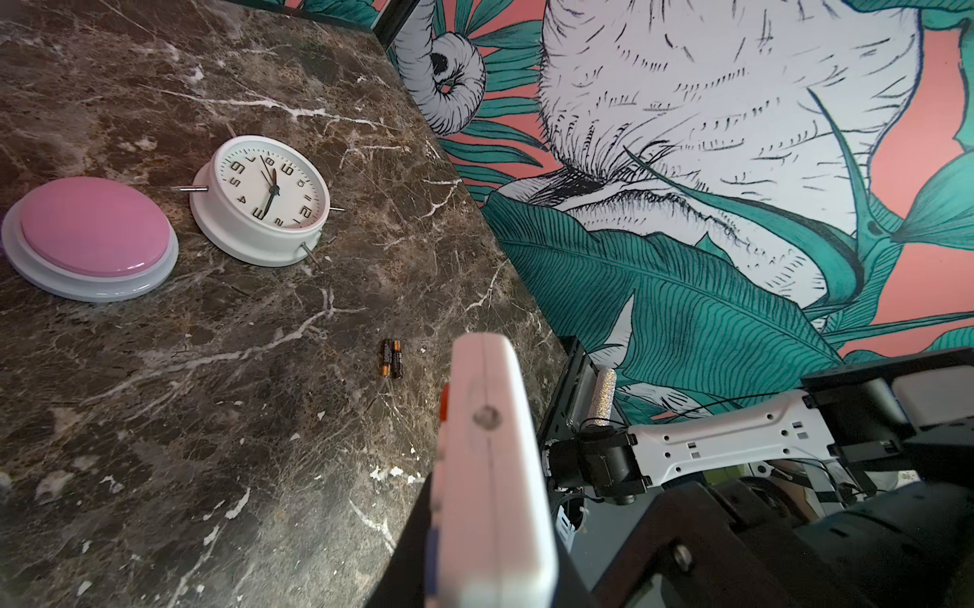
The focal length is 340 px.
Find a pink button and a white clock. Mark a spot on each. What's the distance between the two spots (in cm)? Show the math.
Pink button: pixel (93, 224), depth ≈ 23.5 cm
White clock: pixel (262, 207), depth ≈ 31.6 cm
Difference across the image ≈ 7.2 cm
Depth difference = 31.6 − 23.5 = 8.1 cm
Distance = √(difference across the image² + depth difference²) = √(7.2² + 8.1²) = 10.8 cm
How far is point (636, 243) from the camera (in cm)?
65.0
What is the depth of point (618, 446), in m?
0.447
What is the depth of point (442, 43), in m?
0.667
